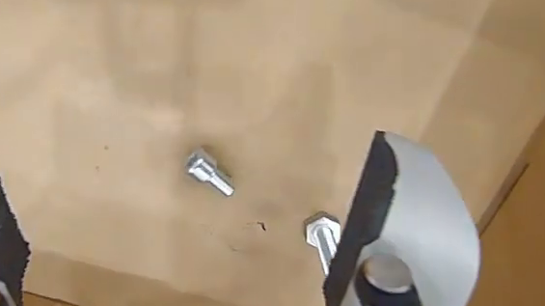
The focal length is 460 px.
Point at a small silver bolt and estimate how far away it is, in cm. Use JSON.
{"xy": [200, 165], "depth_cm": 17.9}
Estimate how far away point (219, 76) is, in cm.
16.9
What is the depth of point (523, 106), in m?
0.165
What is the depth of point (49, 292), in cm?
21.2
